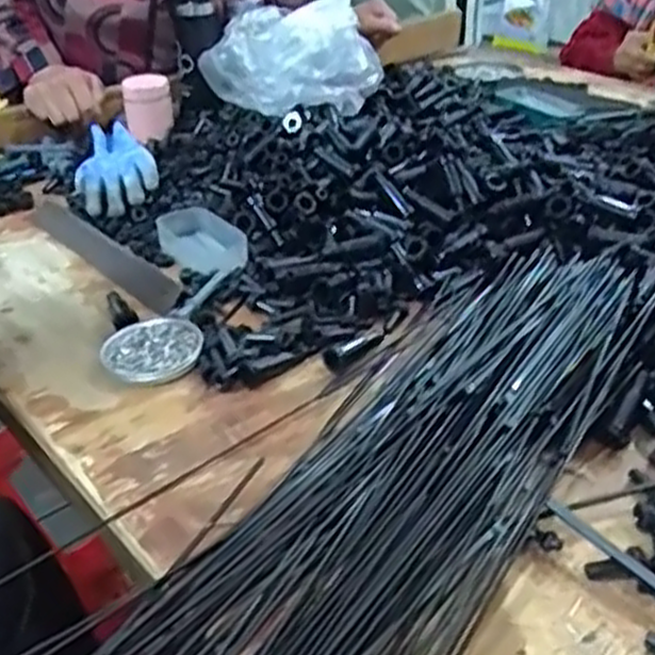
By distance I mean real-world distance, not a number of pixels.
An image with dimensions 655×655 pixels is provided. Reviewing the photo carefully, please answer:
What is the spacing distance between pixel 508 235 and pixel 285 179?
0.242m

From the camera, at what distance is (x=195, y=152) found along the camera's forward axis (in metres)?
1.031

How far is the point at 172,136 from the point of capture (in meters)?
1.077

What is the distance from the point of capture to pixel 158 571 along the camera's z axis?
54.1 centimetres

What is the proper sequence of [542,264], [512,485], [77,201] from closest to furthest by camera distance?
[512,485] → [542,264] → [77,201]

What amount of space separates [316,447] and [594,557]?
209 millimetres

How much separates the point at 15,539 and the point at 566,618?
0.442 m

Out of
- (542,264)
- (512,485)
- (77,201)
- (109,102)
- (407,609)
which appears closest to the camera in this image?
(407,609)

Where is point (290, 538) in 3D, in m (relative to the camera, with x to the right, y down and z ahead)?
(-0.024, 0.135, 0.538)

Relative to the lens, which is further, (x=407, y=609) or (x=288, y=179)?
(x=288, y=179)

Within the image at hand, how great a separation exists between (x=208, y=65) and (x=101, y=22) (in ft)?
0.626

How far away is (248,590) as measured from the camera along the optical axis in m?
0.507

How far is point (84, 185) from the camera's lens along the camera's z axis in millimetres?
988

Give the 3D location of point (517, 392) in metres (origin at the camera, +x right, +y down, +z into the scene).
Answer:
(0.139, 0.047, 0.615)

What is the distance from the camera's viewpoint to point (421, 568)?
51.0cm

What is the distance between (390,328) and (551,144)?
0.404 m

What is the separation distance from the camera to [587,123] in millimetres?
1076

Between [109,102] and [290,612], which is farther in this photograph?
[109,102]

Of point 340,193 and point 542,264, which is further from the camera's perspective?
point 340,193

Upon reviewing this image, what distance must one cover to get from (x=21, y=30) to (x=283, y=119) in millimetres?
407

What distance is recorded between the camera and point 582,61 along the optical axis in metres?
1.510

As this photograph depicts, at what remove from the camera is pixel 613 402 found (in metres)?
0.635

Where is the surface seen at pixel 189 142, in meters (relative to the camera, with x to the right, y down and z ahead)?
(-0.178, -0.239, 1.063)
